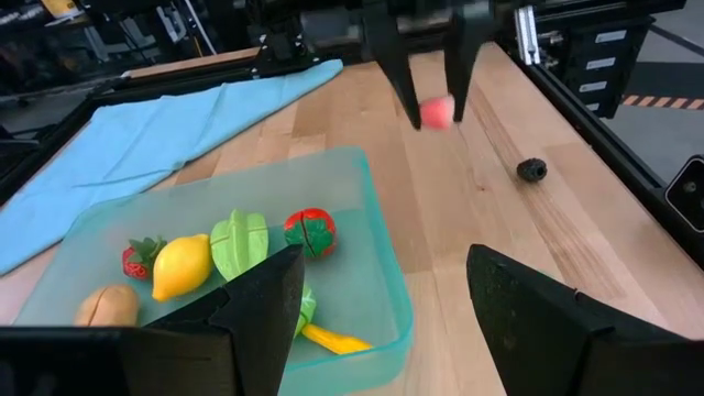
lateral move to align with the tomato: Left by 1.8 inches
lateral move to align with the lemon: Left by 5.9 inches
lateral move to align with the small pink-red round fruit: Right by 2.1 inches
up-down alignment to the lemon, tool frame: Down by 3.5 inches
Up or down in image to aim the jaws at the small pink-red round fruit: Up
